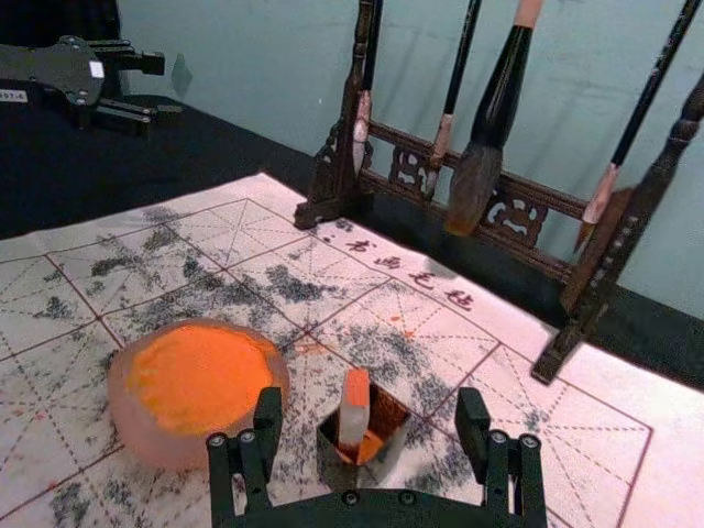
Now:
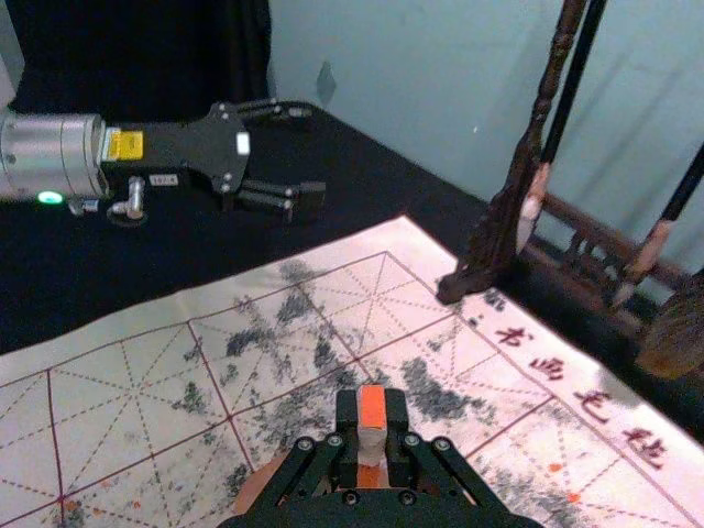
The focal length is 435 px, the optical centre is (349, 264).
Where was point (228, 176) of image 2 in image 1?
[83, 93]
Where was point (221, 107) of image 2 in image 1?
[71, 40]
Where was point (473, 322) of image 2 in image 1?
[327, 240]
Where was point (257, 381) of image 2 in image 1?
[126, 291]
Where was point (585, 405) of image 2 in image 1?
[417, 280]
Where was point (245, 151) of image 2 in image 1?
[100, 75]
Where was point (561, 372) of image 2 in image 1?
[398, 264]
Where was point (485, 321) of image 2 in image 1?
[337, 238]
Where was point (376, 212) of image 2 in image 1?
[237, 172]
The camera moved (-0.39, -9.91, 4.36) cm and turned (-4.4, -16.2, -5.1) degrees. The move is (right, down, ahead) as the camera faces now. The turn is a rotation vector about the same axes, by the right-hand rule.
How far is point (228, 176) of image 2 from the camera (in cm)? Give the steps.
In image 1: (83, 93)
Lens distortion: small
Without the rotation = (83, 93) rotated by (4.4, 16.2, 5.1) degrees = (240, 59)
Shift in y = 59 - 176 = -117 px
Pixels from centre = 59 - 264 = -205 px
Depth = (focal length * move down - pixels from centre * move ahead) / shift = (435 * (-9.91) - (-205) * 4.36) / (-117) = (-4310.85 - (-893.8)) / (-117) = -3417.05 / (-117) = 29.2 cm
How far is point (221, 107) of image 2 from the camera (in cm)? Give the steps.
In image 1: (71, 40)
Lens distortion: small
Without the rotation = (71, 40) rotated by (4.4, 16.2, 5.1) degrees = (233, 9)
Shift in y = 9 - 107 = -98 px
Pixels from centre = 9 - 264 = -255 px
Depth = (focal length * move down - pixels from centre * move ahead) / shift = (435 * (-9.91) - (-255) * 4.36) / (-98) = (-4310.85 - (-1111.8)) / (-98) = -3199.05 / (-98) = 32.6 cm
